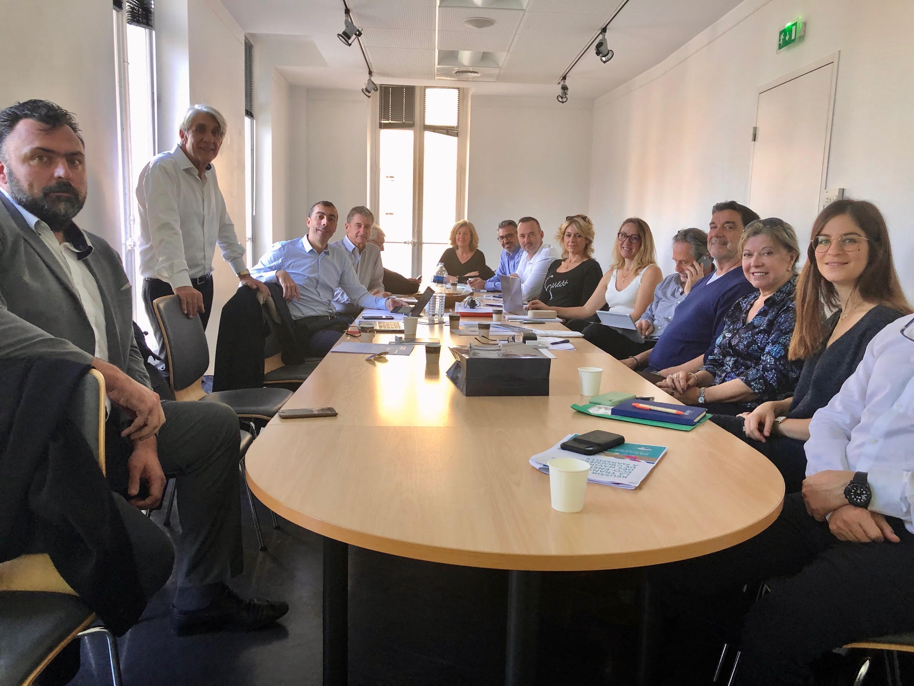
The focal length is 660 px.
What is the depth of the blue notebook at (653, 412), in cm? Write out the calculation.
Edge pixels: (615, 405), (702, 417)
Real size ≈ 23.2 cm
Size in pixels = √((702 − 615)² + (417 − 405)²) = 88 px
Distance from the camera = focal length × real size / size in pixels = 660 × 23.2 / 88 = 174.0 cm
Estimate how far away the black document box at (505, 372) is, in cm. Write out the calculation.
Edge pixels: (447, 370), (550, 370)
Real size ≈ 31.0 cm
Size in pixels = 550 − 447 = 103 px
Distance from the camera = focal length × real size / size in pixels = 660 × 31.0 / 103 = 198.6 cm
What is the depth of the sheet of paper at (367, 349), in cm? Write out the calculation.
Edge pixels: (334, 347), (412, 350)
Real size ≈ 32.7 cm
Size in pixels = √((412 − 334)² + (350 − 347)²) = 78 px
Distance from the camera = focal length × real size / size in pixels = 660 × 32.7 / 78 = 276.7 cm
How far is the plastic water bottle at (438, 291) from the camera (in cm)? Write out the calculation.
Edge pixels: (441, 262), (434, 319)
Real size ≈ 33.6 cm
Size in pixels = √((441 − 434)² + (319 − 262)²) = 57 px
Distance from the camera = focal length × real size / size in pixels = 660 × 33.6 / 57 = 389.1 cm
